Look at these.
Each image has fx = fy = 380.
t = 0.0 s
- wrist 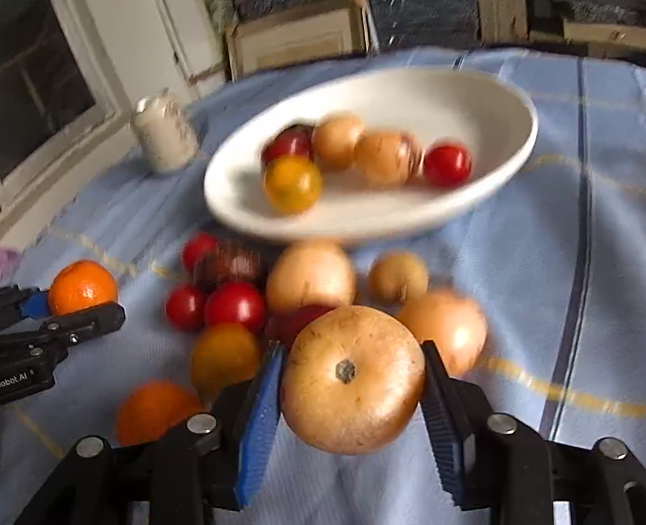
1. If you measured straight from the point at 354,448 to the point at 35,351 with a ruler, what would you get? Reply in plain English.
approx 15.5cm
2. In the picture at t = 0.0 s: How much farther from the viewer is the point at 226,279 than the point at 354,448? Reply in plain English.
My estimate is 11.0cm.
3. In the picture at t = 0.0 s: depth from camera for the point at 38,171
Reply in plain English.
106.8cm or so.
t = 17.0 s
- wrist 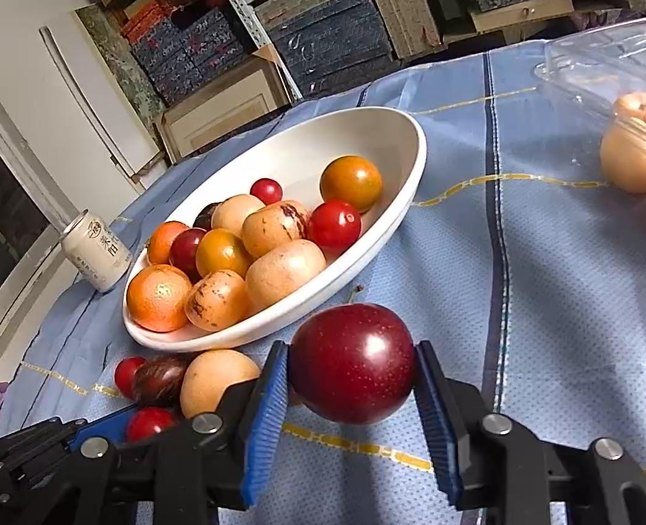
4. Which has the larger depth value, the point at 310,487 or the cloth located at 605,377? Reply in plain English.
It would be the point at 310,487.
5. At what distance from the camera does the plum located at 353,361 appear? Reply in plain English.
That's 10.3cm.
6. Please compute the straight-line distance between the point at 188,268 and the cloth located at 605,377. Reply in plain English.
Just about 25.5cm.
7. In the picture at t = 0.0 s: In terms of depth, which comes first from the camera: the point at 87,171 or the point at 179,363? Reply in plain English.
The point at 179,363 is nearer.
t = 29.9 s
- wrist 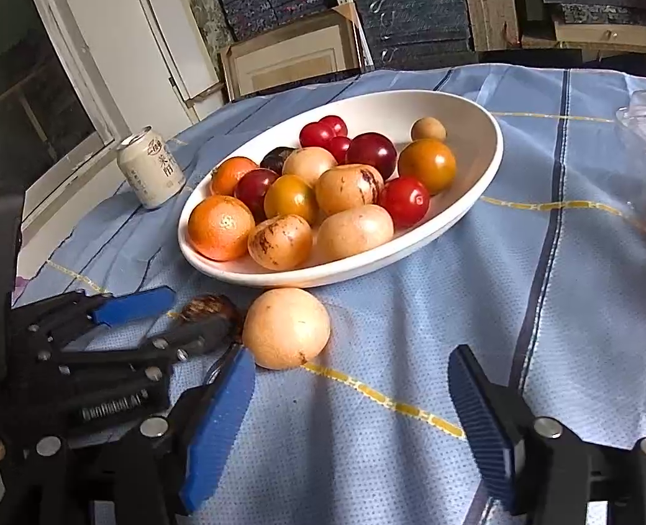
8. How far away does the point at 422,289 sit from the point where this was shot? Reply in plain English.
About 20.3cm from the camera.
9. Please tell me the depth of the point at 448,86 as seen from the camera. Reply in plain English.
Roughly 42.5cm.
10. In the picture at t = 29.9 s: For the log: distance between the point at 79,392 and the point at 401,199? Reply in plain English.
Close to 19.9cm.
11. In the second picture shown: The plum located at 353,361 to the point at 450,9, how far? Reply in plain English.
roughly 136.9cm
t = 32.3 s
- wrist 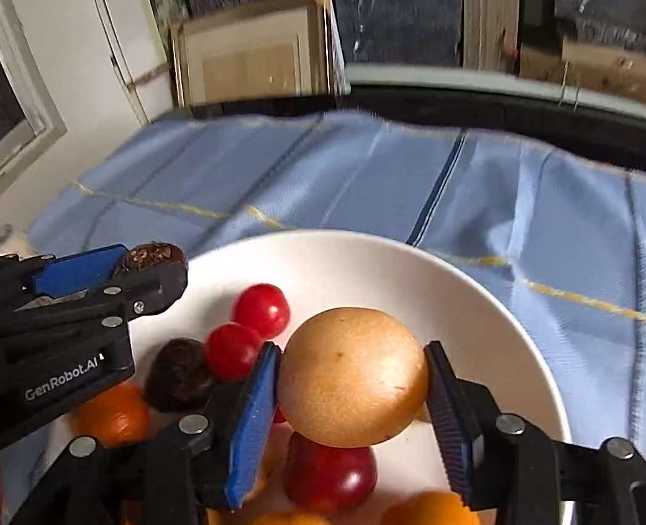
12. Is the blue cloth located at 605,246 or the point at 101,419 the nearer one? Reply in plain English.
The point at 101,419 is in front.
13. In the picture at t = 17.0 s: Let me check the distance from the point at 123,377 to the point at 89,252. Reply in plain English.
Somewhere around 23.1cm.
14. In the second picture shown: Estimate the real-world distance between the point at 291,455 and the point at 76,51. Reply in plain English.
I get 175.9cm.
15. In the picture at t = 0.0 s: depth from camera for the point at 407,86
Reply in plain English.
Depth: 34.4cm.
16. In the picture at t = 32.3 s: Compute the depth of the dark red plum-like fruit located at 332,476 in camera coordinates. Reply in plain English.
Roughly 12.4cm from the viewpoint.
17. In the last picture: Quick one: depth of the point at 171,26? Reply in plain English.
Maybe 120.2cm.
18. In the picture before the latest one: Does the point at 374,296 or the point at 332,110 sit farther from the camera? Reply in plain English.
The point at 332,110 sits farther back.
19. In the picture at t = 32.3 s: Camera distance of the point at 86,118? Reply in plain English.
Around 109.4cm.
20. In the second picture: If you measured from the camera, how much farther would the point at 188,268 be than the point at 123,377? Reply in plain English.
Looks like 4.2cm.
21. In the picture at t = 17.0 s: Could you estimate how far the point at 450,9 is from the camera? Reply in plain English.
104.9cm from the camera.
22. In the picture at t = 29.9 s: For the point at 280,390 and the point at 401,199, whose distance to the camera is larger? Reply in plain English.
The point at 401,199 is further.
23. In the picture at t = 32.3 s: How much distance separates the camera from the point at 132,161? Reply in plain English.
About 45.7cm from the camera.
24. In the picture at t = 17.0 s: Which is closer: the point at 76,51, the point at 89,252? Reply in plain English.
The point at 89,252 is closer to the camera.
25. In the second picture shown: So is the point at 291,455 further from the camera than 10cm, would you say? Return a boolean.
True
